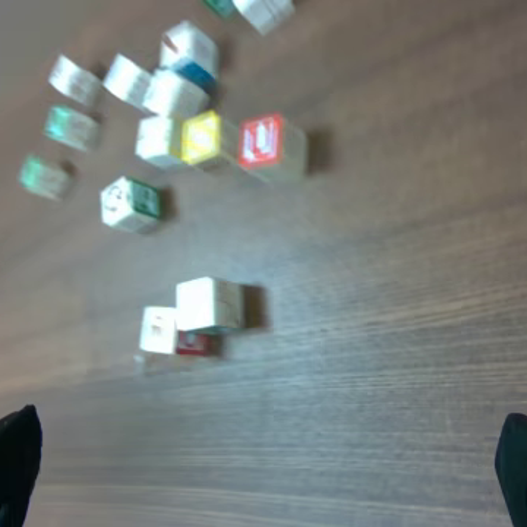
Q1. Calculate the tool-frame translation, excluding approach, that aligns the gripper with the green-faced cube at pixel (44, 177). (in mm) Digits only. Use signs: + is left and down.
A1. (222, 45)

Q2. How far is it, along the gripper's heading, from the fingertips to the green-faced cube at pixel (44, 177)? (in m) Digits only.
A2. 0.380

